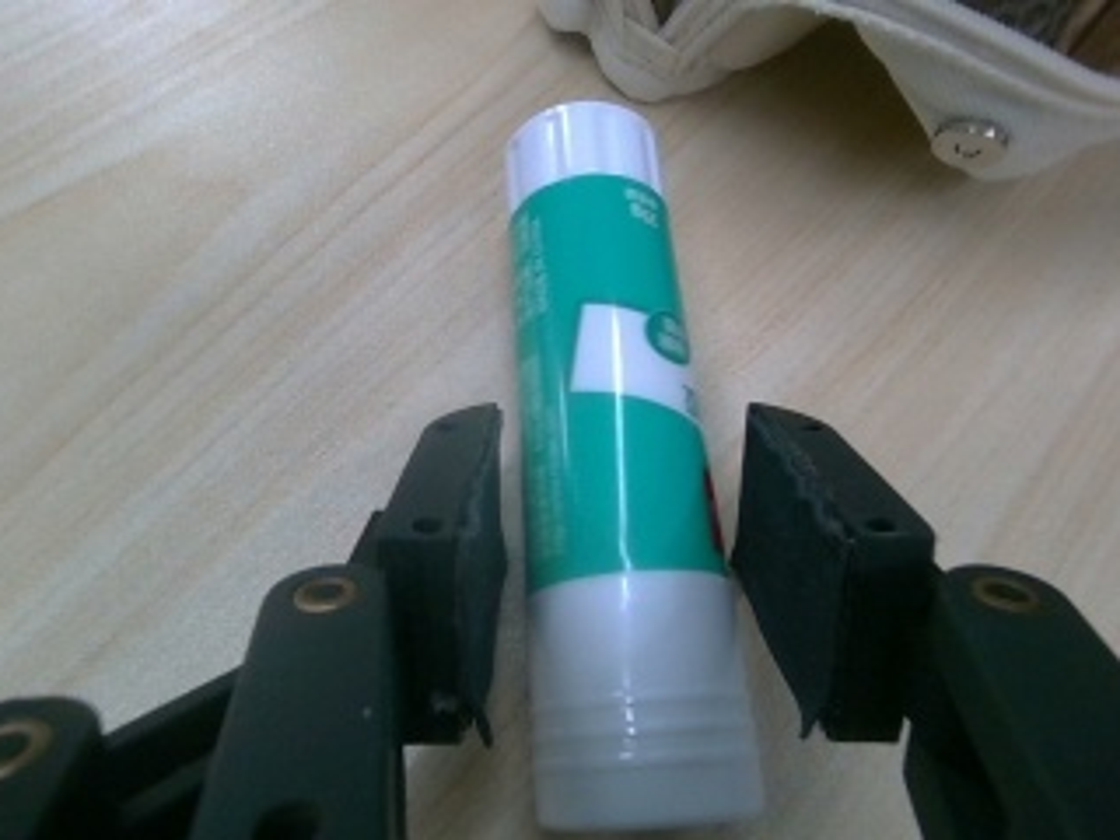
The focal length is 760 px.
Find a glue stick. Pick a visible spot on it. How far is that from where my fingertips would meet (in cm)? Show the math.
Where the fingertips would meet: at (614, 470), depth ~ 11.4 cm
Glue stick: at (645, 733), depth ~ 7.8 cm
Forward = object depth - fingertip depth = 7.8 - 11.4 = -3.6 cm
Right of the fingertips ~ 0.0 cm
Down from the fingertips ~ 2.5 cm
Distance = sqrt(forward**2 + right**2 + down**2) = sqrt((-3.6)**2 + 0.0**2 + 2.5**2) = 4.4 cm
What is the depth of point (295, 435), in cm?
11.7
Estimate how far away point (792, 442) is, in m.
0.084
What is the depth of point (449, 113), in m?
0.144
